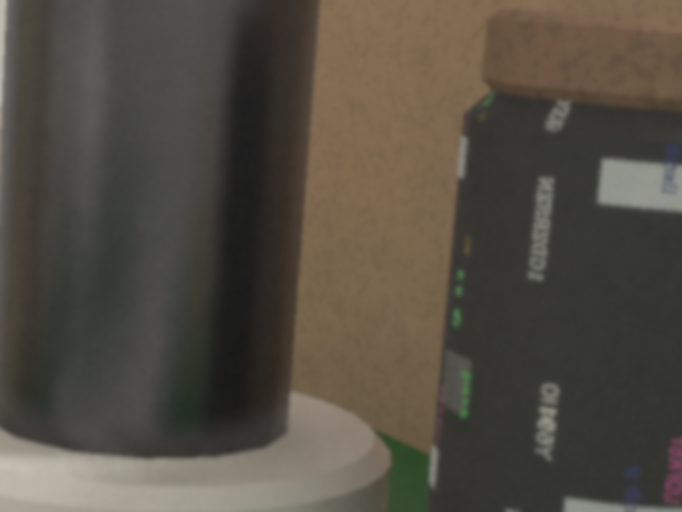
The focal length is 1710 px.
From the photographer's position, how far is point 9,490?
0.33 m

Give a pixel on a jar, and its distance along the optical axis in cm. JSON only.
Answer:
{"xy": [623, 367], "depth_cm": 29.6}

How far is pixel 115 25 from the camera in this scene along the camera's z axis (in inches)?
13.11

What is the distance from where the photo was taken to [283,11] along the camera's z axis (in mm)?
346

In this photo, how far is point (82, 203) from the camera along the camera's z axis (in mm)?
339

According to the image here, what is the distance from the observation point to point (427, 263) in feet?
1.67

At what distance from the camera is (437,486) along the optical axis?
0.33 m

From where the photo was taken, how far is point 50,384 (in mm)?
347

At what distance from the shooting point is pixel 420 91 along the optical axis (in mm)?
512

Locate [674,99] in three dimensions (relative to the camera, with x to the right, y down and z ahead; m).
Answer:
(0.056, -0.026, 0.292)
